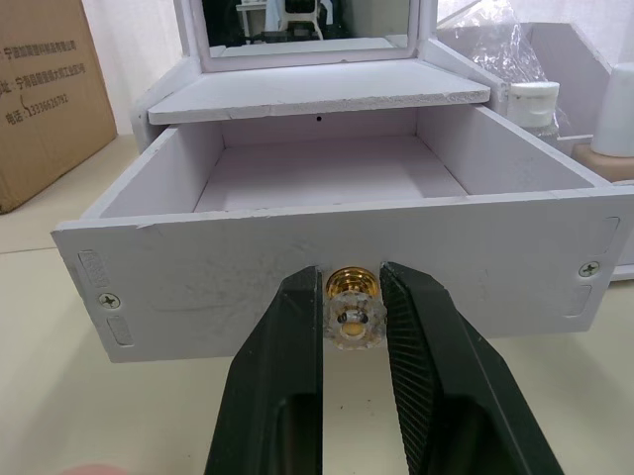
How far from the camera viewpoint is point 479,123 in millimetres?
166

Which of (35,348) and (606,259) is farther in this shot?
(35,348)

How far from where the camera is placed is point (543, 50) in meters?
0.299

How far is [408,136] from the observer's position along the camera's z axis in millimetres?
255

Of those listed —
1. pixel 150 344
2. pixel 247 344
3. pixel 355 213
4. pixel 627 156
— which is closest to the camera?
pixel 247 344

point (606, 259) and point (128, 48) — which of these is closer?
point (606, 259)

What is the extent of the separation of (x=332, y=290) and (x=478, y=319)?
4.7 centimetres

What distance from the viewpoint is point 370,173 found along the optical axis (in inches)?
8.21

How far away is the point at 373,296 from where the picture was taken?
10.0 cm

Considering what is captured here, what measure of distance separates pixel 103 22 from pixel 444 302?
0.762 meters

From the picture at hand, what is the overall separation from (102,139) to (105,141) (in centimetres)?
1.1

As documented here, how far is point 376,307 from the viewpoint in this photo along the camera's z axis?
96 mm

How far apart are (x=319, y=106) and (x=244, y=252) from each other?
0.308 ft

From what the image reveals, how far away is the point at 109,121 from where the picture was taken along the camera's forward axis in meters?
0.612

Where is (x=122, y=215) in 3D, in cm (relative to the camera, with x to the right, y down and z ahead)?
(-5.6, -0.5, 11.3)

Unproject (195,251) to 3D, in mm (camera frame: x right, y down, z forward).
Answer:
(-30, 4, 99)

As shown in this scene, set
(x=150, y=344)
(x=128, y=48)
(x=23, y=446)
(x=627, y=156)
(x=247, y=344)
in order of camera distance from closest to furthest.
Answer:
(x=247, y=344) < (x=150, y=344) < (x=23, y=446) < (x=627, y=156) < (x=128, y=48)

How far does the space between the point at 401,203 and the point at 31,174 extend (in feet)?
1.534

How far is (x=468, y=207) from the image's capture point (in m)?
0.094

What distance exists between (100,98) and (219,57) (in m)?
0.410

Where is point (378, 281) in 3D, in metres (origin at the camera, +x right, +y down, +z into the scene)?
(0.017, 0.012, 0.103)

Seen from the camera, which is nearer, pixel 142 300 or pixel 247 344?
pixel 247 344

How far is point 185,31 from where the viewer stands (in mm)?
254
